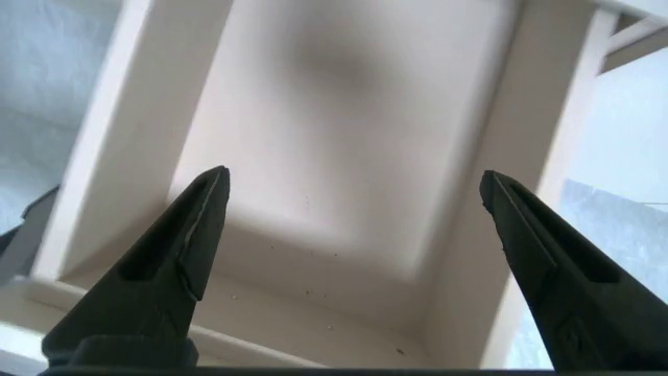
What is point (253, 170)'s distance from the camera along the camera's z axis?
392 millimetres

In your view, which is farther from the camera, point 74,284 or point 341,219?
point 341,219

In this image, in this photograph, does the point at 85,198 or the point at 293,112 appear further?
the point at 293,112

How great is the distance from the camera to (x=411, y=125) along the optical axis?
375mm

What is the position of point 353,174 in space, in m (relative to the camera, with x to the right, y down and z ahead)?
(0.023, -0.015, 0.389)

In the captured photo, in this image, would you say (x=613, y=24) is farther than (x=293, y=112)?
No

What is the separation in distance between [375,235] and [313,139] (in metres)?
0.131

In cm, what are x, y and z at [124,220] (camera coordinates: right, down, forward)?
(-19.4, 3.1, 31.7)

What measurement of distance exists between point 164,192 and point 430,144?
0.988 ft

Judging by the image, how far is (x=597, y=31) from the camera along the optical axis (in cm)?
23.0

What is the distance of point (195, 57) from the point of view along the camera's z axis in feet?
1.112

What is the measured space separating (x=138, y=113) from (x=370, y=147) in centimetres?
22.8

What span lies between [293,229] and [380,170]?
120mm

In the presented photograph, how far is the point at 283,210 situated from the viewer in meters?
0.395

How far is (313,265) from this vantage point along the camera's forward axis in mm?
397

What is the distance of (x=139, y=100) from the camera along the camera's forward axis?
0.272m

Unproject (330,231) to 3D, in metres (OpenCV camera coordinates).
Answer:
(-0.003, 0.050, 0.396)

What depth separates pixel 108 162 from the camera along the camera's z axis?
262 millimetres

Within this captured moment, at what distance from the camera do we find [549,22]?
0.291m

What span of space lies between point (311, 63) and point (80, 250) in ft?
0.902

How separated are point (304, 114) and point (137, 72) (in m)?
0.172
